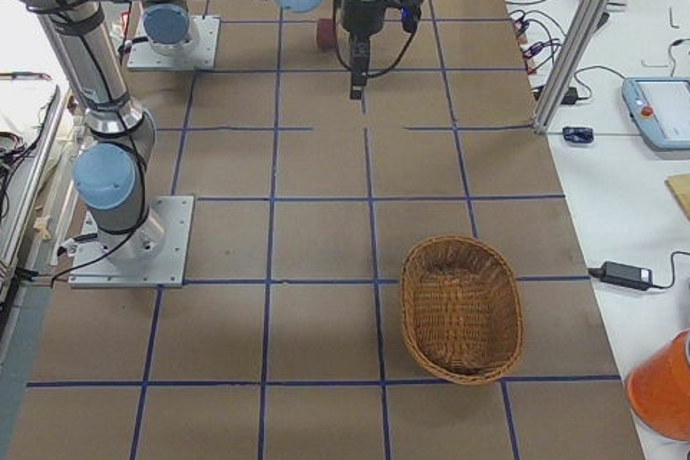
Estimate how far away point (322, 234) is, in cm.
125.3
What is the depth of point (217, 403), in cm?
104.6
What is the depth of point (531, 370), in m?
1.07
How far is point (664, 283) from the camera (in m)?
1.26
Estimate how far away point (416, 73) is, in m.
1.53
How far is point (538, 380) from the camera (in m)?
1.06
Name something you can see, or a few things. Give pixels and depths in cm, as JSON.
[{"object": "black power brick", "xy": [608, 271], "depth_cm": 126.5}, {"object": "small blue device", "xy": [574, 133], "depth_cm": 149.7}, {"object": "aluminium frame rail", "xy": [594, 2], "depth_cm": 110.2}, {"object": "woven wicker basket", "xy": [461, 295], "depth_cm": 114.1}]
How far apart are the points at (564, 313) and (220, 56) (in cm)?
120.8
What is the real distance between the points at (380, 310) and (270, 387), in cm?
29.3
